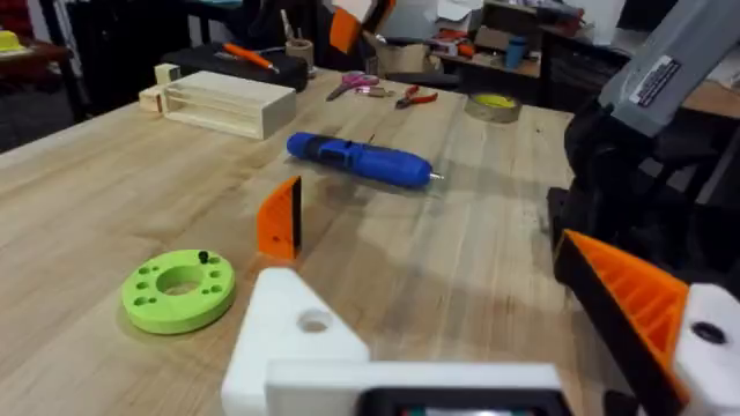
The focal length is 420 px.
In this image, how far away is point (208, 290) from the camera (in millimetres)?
352

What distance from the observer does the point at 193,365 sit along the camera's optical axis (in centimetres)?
31.5

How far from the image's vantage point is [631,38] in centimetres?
189.3

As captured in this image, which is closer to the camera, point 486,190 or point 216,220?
point 216,220

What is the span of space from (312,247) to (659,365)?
13.53 inches

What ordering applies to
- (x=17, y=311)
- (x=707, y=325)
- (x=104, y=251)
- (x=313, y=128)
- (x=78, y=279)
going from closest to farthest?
(x=707, y=325), (x=17, y=311), (x=78, y=279), (x=104, y=251), (x=313, y=128)

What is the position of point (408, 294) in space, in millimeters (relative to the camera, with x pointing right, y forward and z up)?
(40, 399, -77)

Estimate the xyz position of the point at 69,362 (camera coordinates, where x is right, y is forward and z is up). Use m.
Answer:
(-0.218, 0.309, -0.110)

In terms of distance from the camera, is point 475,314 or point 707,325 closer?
point 707,325

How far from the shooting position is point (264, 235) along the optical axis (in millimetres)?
417

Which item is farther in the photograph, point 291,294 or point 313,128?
point 313,128

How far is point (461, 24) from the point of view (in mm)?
2057

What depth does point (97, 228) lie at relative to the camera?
1.449 feet

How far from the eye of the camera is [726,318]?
143 millimetres

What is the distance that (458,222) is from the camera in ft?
1.668

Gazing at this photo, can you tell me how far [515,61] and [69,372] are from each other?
1897mm

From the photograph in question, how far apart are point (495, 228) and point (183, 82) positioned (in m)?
0.544

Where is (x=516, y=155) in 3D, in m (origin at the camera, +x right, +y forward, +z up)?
(0.243, 0.685, 0.093)

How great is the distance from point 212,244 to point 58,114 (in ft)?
9.810

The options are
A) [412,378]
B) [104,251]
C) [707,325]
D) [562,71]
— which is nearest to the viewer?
[412,378]

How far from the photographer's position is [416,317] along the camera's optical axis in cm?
37.6

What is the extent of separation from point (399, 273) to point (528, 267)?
5.59 inches

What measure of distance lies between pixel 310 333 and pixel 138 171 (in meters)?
0.506
